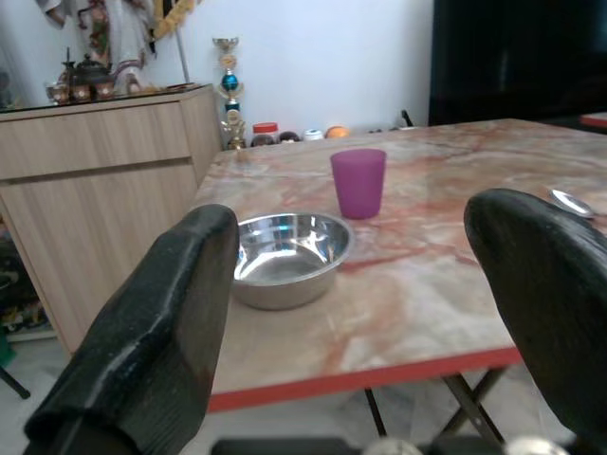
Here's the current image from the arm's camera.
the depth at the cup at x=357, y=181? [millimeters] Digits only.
477

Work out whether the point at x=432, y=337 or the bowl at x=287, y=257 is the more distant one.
bowl at x=287, y=257

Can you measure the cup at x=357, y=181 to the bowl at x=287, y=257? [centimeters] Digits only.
14.1

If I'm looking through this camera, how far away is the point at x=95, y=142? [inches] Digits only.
39.3

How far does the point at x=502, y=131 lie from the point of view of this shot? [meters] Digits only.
0.935

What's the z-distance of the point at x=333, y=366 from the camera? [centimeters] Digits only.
27.6

